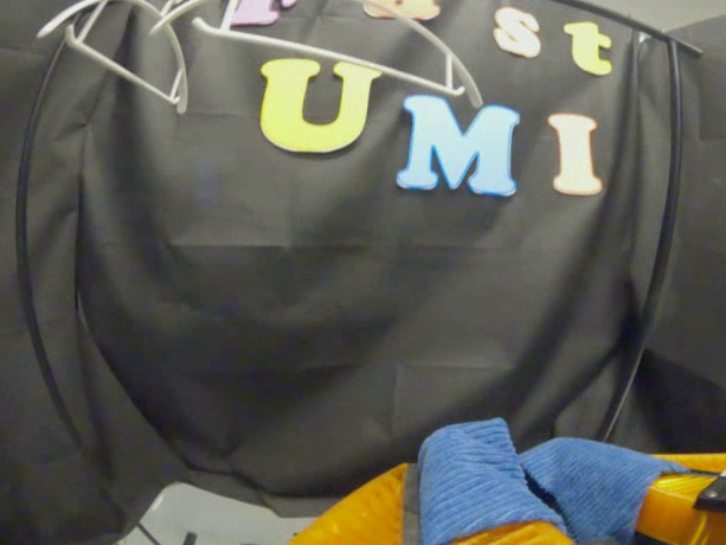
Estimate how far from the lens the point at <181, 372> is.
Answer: Approx. 944 mm.
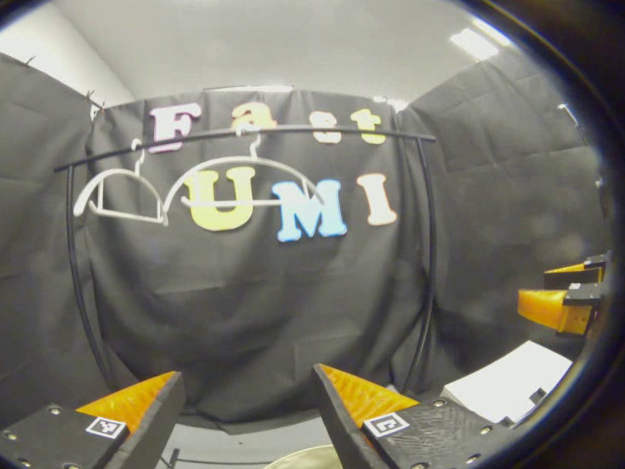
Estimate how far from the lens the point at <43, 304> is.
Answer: Approx. 456 mm.
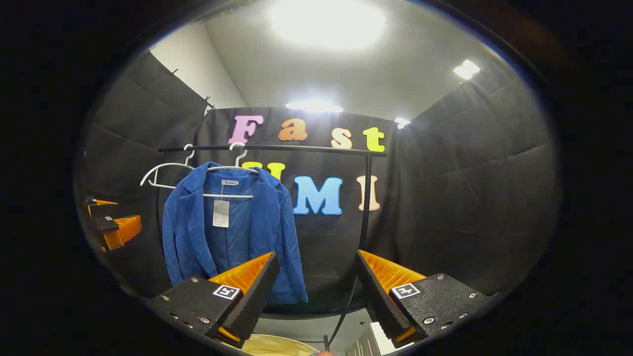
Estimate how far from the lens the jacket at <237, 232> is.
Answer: Approx. 433 mm.
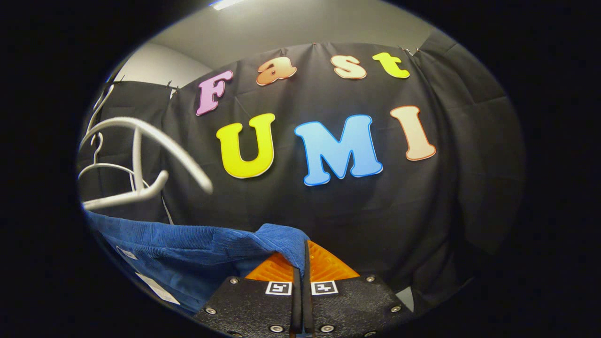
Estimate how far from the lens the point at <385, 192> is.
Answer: Approx. 532 mm.
